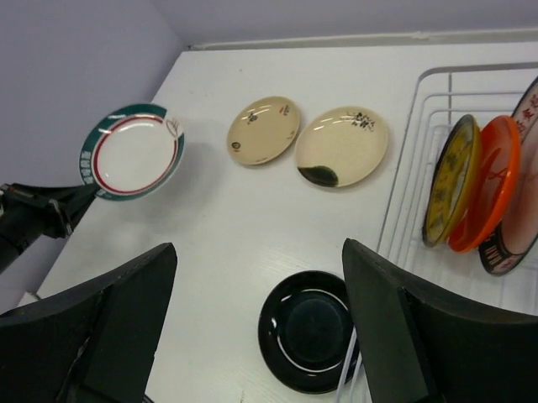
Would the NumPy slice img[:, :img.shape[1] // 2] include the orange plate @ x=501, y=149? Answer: no
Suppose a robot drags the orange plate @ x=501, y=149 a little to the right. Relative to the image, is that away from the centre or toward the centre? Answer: away from the centre
